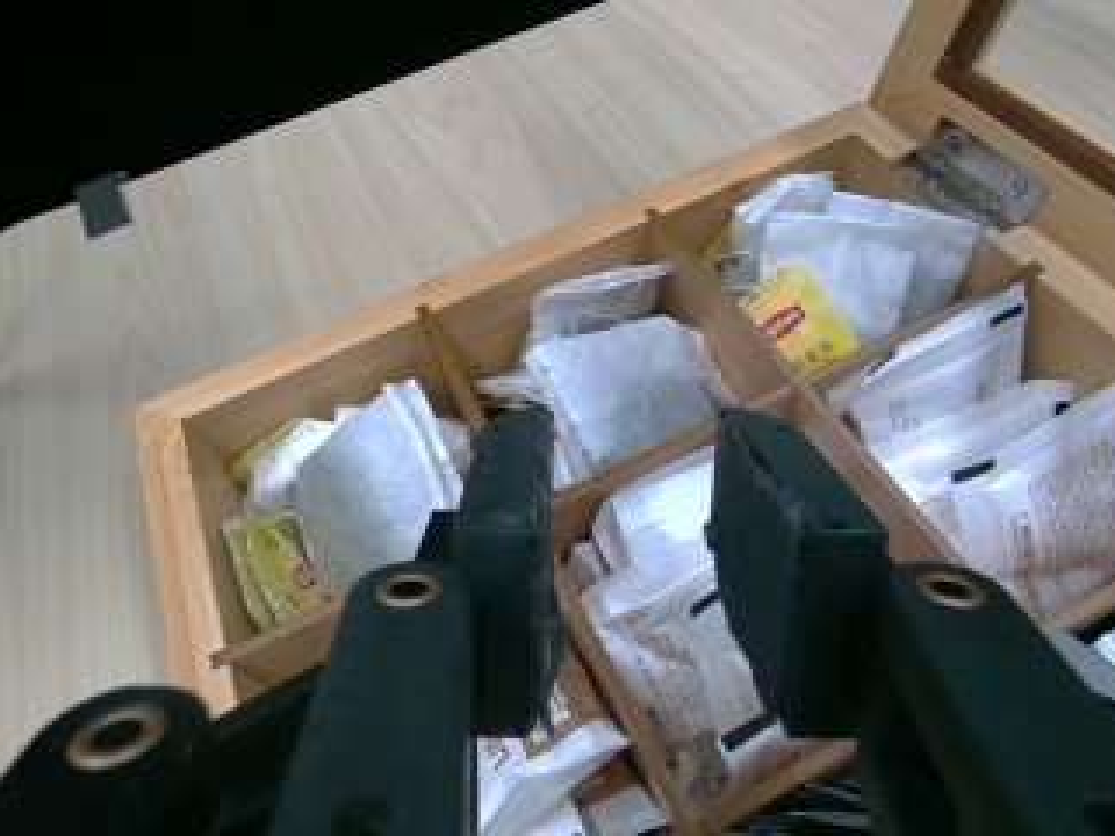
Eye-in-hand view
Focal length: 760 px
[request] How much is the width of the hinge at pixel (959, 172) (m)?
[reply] 0.018 m
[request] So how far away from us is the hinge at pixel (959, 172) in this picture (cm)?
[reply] 20.8 cm
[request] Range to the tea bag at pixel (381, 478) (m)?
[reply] 0.173 m
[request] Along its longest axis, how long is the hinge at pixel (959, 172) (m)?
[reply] 0.035 m
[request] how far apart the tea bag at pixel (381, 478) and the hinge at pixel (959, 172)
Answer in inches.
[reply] 6.9 in
